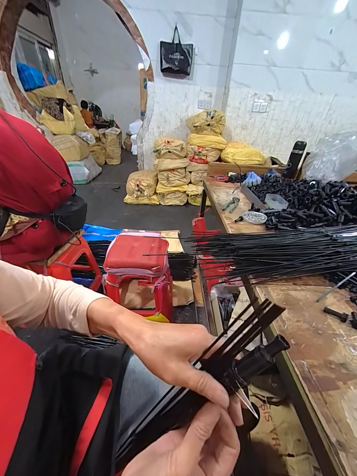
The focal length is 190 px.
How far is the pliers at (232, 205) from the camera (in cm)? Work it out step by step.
Opposite edges: (237, 197), (223, 211)
Actual size across the line of sight ≈ 8.8 cm
Size in the image = √((237 - 223)² + (211 - 197)²) = 20 px
Depth = focal length × actual size / size in the image = 190 × 8.8 / 20 = 83.6 cm
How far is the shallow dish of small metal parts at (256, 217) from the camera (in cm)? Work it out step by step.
Opposite edges: (242, 215), (266, 220)
Actual size across the line of sight ≈ 10.0 cm
Size in the image = √((266 - 242)² + (220 - 215)²) = 25 px
Depth = focal length × actual size / size in the image = 190 × 10.0 / 25 = 76.0 cm
